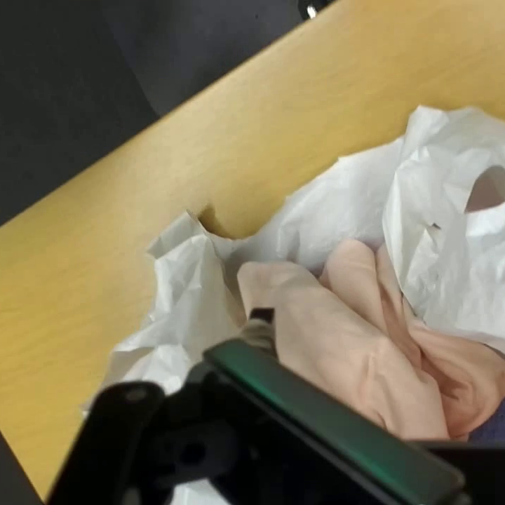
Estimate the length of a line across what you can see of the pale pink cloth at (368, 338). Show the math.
Real size ≈ 17.2 cm
Edges: (286, 262), (469, 431)
Apparent size = sqrt((469 - 286)^2 + (431 - 262)^2) = 249 px
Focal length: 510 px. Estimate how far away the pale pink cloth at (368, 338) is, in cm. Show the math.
Depth = focal length * real size / apparent size = 510 * 17.2 / 249 = 35.2 cm
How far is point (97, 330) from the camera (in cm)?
47.5
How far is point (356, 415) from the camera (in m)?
0.09
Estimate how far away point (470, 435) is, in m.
0.36
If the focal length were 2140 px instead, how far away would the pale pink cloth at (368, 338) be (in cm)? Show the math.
Depth = focal length * real size / apparent size = 2140 * 17.2 / 249 = 147.8 cm
